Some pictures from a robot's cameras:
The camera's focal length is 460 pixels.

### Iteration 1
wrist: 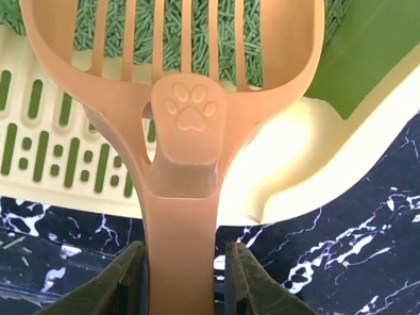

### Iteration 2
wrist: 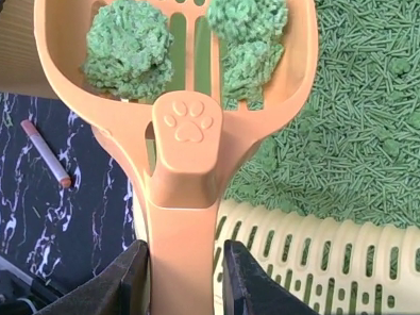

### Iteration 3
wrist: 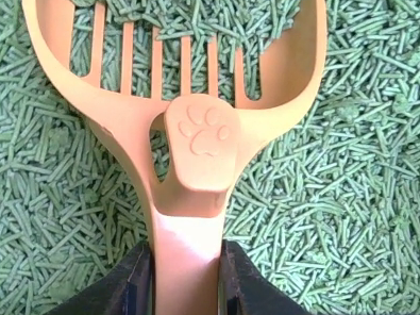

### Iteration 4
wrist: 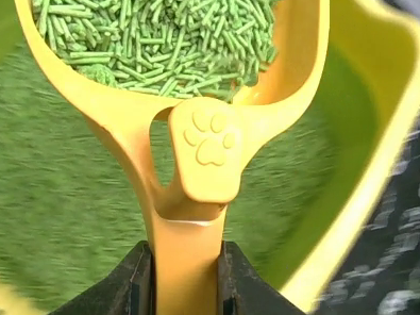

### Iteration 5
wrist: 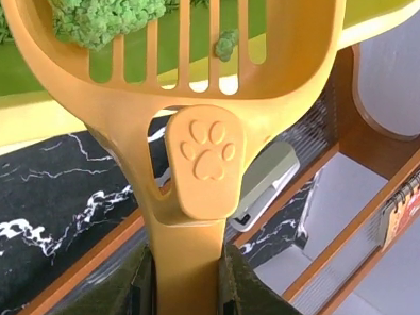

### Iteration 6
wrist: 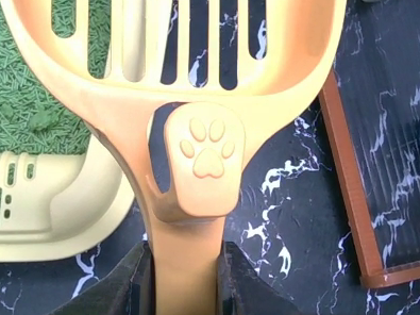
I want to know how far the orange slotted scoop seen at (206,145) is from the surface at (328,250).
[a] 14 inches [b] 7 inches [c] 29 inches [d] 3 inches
a
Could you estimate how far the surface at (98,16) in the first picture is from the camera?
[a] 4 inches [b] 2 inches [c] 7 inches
c
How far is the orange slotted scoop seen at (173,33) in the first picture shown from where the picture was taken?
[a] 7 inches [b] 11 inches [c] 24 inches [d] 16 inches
a
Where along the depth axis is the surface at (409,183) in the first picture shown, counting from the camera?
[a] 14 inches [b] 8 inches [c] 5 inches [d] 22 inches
a
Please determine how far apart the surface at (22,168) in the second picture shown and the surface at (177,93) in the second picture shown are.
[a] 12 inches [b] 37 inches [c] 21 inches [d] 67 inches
c
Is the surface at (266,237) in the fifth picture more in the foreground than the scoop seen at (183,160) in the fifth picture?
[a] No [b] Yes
a
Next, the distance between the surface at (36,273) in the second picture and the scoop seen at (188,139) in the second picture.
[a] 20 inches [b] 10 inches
a
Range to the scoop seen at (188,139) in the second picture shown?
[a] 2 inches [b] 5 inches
b
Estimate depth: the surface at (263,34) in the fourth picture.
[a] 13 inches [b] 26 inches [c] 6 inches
c
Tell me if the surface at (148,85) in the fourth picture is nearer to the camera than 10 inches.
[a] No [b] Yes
b
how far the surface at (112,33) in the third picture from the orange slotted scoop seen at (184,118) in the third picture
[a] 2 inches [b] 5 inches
a
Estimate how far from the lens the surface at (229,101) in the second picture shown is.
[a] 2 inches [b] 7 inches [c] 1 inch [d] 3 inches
b
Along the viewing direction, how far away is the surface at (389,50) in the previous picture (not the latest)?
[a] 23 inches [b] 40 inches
a
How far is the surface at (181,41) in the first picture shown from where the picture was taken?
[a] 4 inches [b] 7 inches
b
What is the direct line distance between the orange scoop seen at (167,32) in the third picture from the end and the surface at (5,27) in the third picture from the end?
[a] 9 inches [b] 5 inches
a
